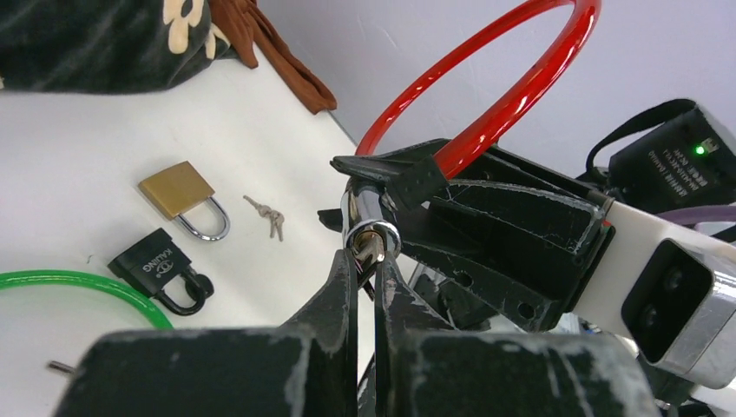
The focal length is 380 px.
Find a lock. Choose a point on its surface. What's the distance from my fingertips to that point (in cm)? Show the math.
Where the fingertips would meet: pixel (368, 256), depth ≈ 14.9 cm
Lock: pixel (177, 190), depth ≈ 42.1 cm
Forward = object depth - fingertip depth = 42.1 - 14.9 = 27.2 cm
Right of the fingertips ≈ -22.0 cm
Down from the fingertips ≈ -4.0 cm
Straight-line distance = √(forward² + right² + down²) = √(27.2² + (-22.0)² + (-4.0)²) = 35.2 cm
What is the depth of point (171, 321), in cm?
36.2
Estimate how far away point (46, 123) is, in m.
0.37
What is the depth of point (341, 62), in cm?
78.2
